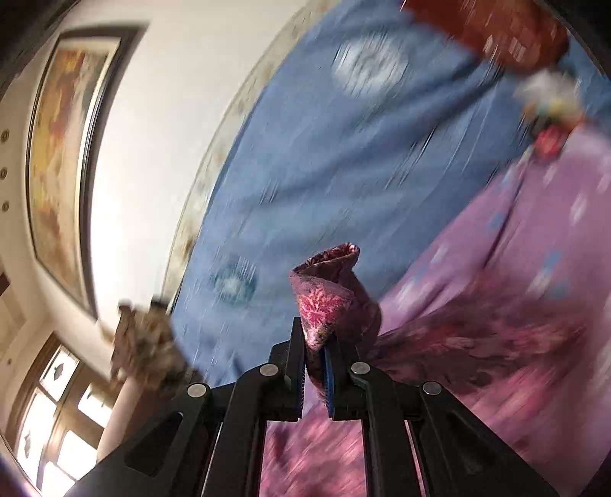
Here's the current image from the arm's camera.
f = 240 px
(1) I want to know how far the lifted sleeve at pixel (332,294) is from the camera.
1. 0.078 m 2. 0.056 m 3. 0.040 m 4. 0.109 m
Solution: 4
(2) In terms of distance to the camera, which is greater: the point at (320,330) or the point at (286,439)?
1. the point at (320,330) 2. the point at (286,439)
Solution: 2
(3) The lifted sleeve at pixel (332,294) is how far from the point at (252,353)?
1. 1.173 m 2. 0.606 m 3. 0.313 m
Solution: 2
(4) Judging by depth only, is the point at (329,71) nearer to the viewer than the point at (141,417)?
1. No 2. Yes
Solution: 2
